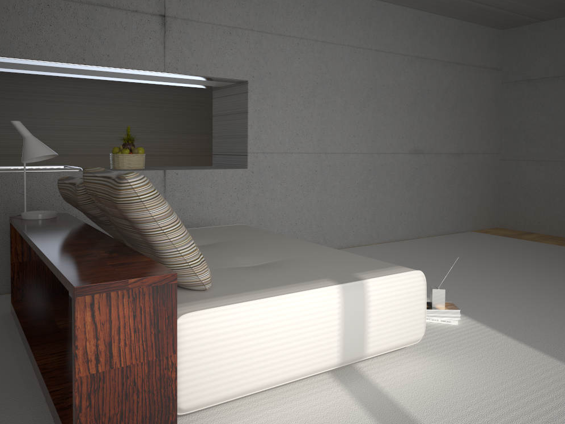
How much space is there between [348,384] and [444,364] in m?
0.63

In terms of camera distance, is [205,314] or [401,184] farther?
[401,184]

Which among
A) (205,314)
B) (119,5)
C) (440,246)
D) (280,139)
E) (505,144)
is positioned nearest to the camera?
(205,314)

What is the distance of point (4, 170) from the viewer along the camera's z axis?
4.24 metres

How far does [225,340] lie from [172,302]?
338 mm

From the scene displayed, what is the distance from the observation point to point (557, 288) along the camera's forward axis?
456 centimetres

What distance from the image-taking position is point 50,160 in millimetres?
8057

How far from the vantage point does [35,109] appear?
309 inches

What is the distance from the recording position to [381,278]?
9.28 ft

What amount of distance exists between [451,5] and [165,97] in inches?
201

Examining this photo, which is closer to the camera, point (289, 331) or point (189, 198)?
point (289, 331)

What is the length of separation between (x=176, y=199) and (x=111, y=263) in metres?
2.80

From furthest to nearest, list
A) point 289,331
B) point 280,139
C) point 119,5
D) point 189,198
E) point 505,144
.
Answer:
point 505,144 > point 280,139 > point 189,198 > point 119,5 > point 289,331

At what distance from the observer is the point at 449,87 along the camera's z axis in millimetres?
7142

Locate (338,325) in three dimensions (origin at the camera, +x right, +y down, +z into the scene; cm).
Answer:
(29, 58, 265)

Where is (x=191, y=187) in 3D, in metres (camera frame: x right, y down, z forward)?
(-0.93, -0.25, 5.08)

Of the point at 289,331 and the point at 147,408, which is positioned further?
the point at 289,331

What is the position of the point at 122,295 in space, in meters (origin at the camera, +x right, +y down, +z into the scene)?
(-0.62, 0.32, 1.97)

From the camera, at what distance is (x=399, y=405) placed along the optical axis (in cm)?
249

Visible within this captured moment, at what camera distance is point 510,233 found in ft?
24.8

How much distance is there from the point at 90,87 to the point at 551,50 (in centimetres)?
723

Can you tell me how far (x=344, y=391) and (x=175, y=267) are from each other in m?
1.07

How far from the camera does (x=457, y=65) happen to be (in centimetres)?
720
